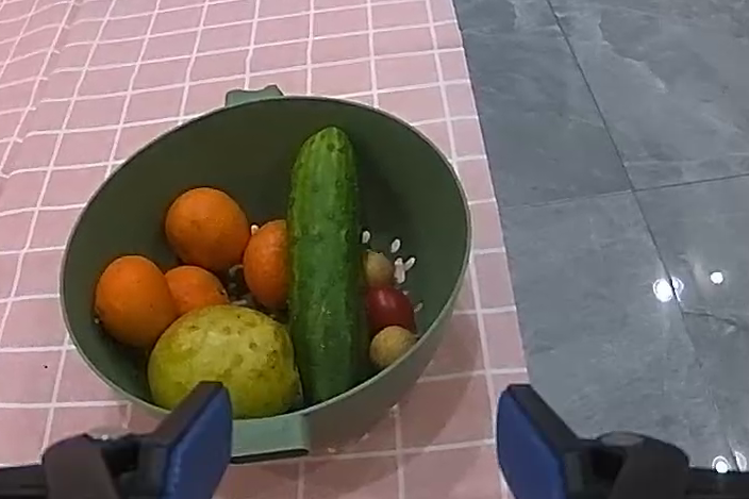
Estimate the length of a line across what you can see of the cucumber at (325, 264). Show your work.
True size ≈ 3.5 cm
Opposite edges: (289, 267), (361, 263)
Size in the image = √((361 − 289)² + (267 − 263)²) = 72 px
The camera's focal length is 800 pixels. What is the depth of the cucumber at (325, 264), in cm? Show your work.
Distance = focal length × true size / size in the image = 800 × 3.5 / 72 = 38.9 cm
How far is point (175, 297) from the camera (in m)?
0.379
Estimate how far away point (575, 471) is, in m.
0.095
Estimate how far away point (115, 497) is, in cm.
8.1
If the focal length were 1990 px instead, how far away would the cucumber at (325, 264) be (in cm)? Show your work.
Distance = focal length × true size / size in the image = 1990 × 3.5 / 72 = 96.7 cm
